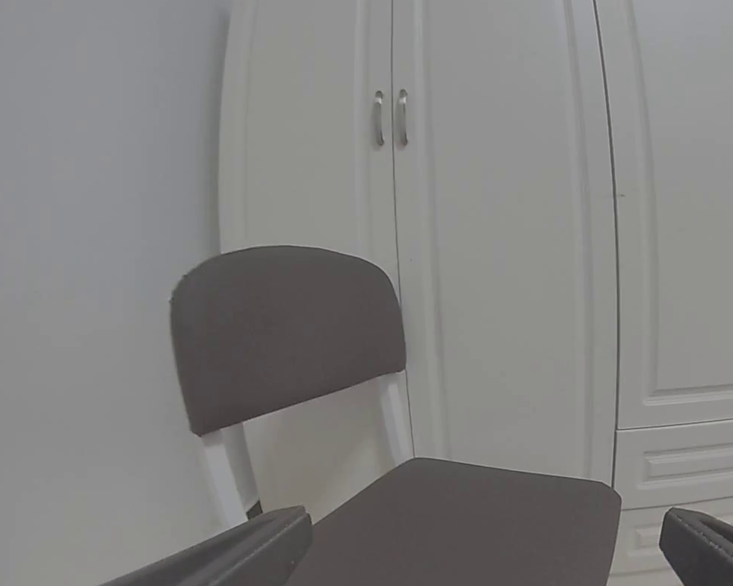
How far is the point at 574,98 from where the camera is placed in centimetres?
59.2

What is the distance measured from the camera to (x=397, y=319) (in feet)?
2.201

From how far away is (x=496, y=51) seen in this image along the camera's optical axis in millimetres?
636

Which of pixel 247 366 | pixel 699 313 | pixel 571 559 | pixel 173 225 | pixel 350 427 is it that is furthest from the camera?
pixel 173 225

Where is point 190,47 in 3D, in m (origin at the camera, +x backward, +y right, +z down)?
(-0.977, -0.516, -0.664)

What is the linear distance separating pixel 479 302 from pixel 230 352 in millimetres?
426

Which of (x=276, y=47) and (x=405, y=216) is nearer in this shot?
(x=405, y=216)

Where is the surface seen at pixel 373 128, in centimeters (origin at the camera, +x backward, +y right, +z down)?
(-71.9, 0.4, -31.1)

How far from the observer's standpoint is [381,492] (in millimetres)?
543

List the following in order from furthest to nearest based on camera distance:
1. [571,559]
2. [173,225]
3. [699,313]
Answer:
[173,225]
[699,313]
[571,559]

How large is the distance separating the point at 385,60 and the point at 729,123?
2.226 feet

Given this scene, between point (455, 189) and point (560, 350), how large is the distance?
0.349m

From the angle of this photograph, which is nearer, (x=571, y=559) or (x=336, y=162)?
(x=571, y=559)

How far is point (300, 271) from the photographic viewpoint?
0.537m

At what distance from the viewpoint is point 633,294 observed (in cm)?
57.4

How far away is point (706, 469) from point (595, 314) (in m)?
0.415

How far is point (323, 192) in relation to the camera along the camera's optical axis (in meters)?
0.763

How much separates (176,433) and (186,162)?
0.672 m

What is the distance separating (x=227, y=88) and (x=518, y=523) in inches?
39.04

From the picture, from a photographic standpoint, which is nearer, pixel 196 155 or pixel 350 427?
pixel 350 427

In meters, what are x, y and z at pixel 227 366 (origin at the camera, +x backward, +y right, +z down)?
(-0.436, -0.158, 0.079)

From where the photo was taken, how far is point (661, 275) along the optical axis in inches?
21.80

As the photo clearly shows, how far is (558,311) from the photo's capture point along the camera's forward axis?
62.3cm
